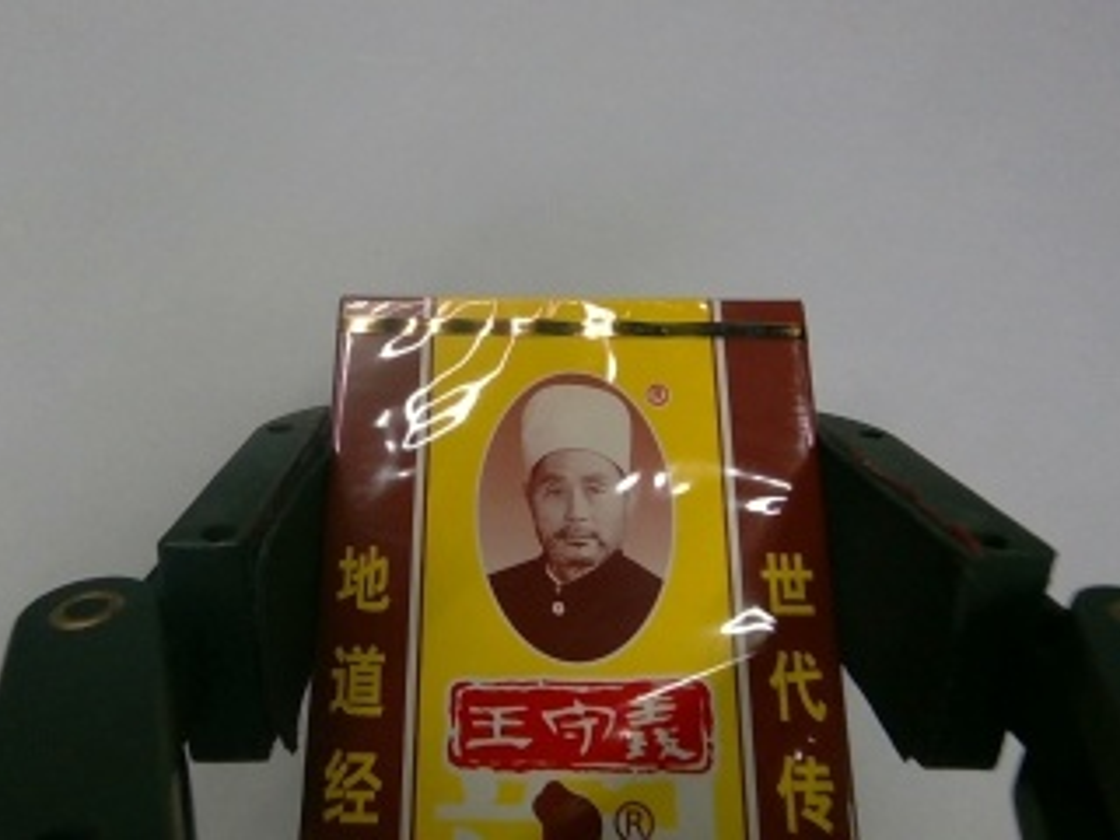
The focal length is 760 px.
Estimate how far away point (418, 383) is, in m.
0.087
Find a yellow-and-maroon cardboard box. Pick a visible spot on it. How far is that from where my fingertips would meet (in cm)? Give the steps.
Where the fingertips would meet: at (555, 470), depth ≈ 11.4 cm
Yellow-and-maroon cardboard box: at (579, 670), depth ≈ 7.8 cm
Ahead = object depth − fingertip depth = 7.8 − 11.4 = -3.6 cm
Right of the fingertips ≈ 0.0 cm
Down from the fingertips ≈ 1.8 cm
Distance = √(ahead² + right² + down²) = √((-3.6)² + 0.0² + 1.8²) = 4.0 cm
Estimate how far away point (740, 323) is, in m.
0.088
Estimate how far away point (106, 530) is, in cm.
13.1
